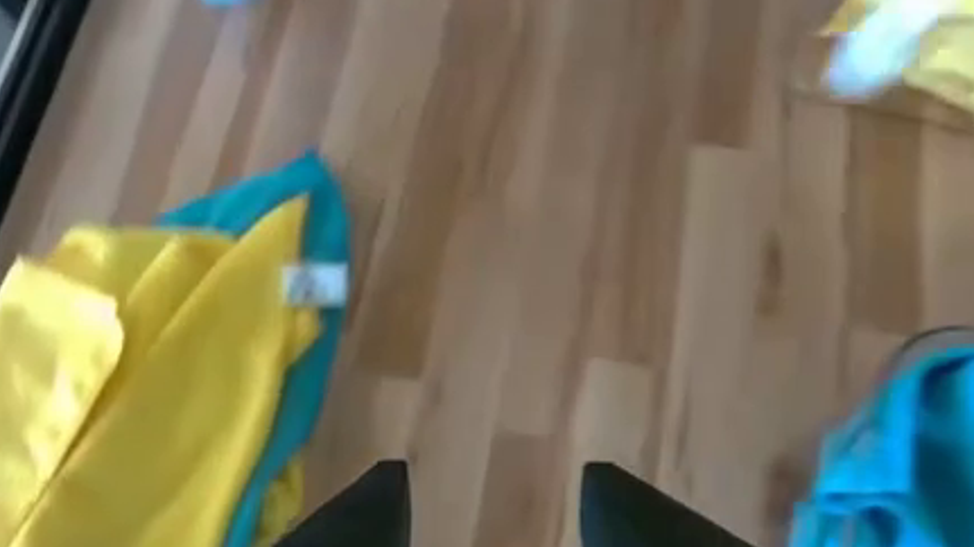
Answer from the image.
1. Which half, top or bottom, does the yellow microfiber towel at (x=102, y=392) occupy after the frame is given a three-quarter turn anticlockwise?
Top.
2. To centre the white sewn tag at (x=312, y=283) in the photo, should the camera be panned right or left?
Left.
